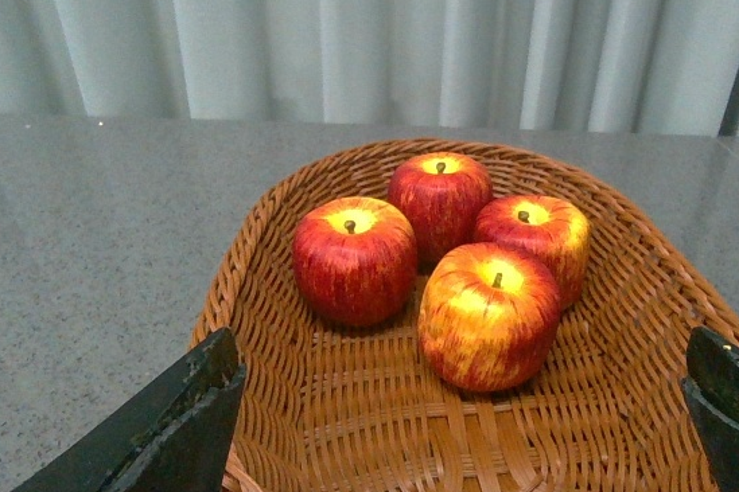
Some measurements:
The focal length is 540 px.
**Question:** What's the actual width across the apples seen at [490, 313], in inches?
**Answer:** 2.6

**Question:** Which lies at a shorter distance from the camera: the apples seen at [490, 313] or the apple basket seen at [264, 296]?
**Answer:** apples

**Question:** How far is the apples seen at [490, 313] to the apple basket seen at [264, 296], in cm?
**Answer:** 11.9

